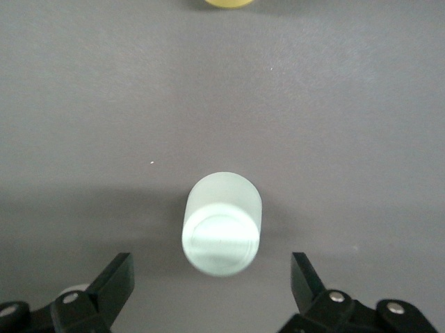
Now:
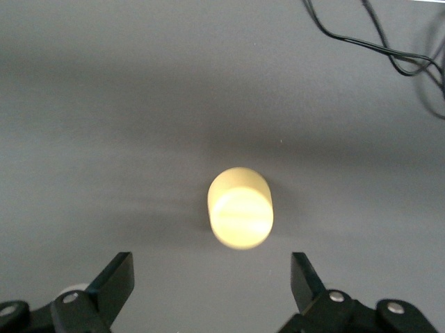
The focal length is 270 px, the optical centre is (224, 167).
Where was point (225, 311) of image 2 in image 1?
[216, 123]
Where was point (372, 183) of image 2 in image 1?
out of view
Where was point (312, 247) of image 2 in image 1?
[327, 30]
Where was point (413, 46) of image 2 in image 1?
out of view
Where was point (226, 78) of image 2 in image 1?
out of view
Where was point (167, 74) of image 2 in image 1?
out of view
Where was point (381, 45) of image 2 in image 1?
out of view
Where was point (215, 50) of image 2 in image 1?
out of view
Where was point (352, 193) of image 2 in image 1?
out of view
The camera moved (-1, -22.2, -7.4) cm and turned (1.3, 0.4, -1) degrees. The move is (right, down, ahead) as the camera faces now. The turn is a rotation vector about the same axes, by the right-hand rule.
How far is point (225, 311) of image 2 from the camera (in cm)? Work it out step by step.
Match in image 1: (216, 123)
Lens distortion: small
Without the rotation = (216, 123) rotated by (-1.3, -0.4, 1) degrees = (215, 129)
Disparity in y = 129 − 311 = -182 px
Pixels from centre = 129 − 167 = -38 px
Depth = (focal length × move down − pixels from centre × move ahead) / disparity = (270 × (-22.2) − (-38) × (-7.4)) / (-182) = (-5994 − 281.2) / (-182) = -6275.2 / (-182) = 34.5 cm
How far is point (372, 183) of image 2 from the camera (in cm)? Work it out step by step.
Match in image 1: out of view, so can't triangulate
Depth by eye ≈ 32.1 cm
